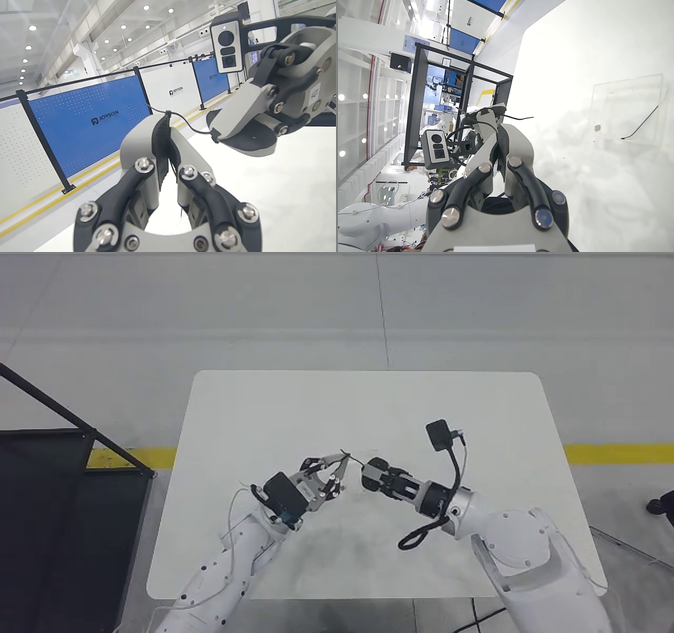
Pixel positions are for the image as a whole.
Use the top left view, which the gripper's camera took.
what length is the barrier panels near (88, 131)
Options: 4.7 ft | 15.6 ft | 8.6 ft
4.7 ft
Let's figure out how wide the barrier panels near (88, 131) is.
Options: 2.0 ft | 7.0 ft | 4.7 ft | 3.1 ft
3.1 ft
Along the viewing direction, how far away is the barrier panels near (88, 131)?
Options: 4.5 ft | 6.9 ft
6.9 ft
